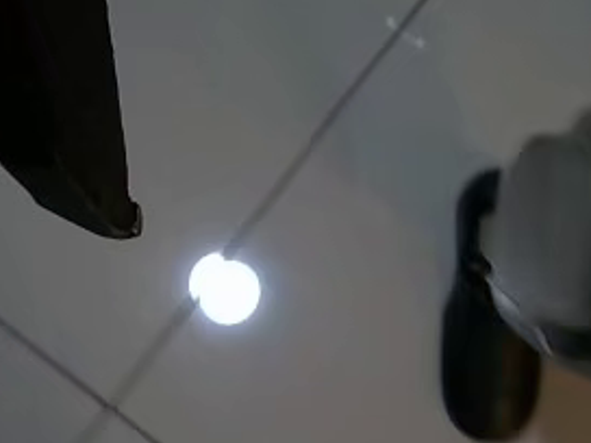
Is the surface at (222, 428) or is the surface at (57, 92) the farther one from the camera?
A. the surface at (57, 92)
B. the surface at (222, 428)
B
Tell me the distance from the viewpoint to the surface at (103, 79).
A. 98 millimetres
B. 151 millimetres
A
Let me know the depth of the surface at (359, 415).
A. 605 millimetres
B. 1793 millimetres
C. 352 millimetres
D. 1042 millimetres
A
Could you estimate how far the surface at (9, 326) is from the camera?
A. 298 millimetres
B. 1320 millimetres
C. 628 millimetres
C
